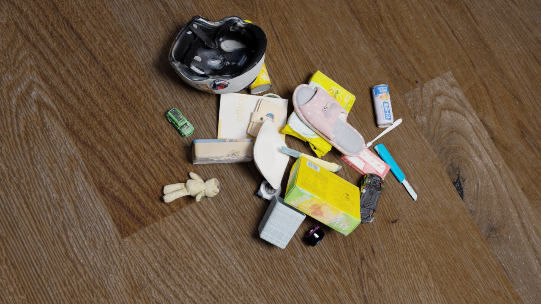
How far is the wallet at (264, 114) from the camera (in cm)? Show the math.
Edges: (266, 99), (254, 137)
Real size: about 11.6 cm
Size in pixels = sqrt((266 - 254)^2 + (137 - 99)^2) = 40 px
Focal length: about 390 px
Distance from the camera = focal length * real size / size in pixels = 390 * 11.6 / 40 = 113.1 cm
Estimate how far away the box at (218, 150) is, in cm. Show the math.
Edges: (191, 152), (252, 149)
Real size: about 17.1 cm
Size in pixels = sqrt((252 - 191)^2 + (152 - 149)^2) = 61 px
Distance from the camera = focal length * real size / size in pixels = 390 * 17.1 / 61 = 109.3 cm
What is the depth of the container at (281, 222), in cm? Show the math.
Edges: (290, 205), (266, 241)
Real size: about 11.7 cm
Size in pixels = sqrt((290 - 266)^2 + (241 - 205)^2) = 43 px
Distance from the camera = focal length * real size / size in pixels = 390 * 11.7 / 43 = 106.1 cm
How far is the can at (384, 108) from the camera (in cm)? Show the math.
Edges: (378, 84), (386, 127)
Real size: about 14.4 cm
Size in pixels = sqrt((386 - 378)^2 + (127 - 84)^2) = 44 px
Distance from the camera = focal length * real size / size in pixels = 390 * 14.4 / 44 = 127.6 cm
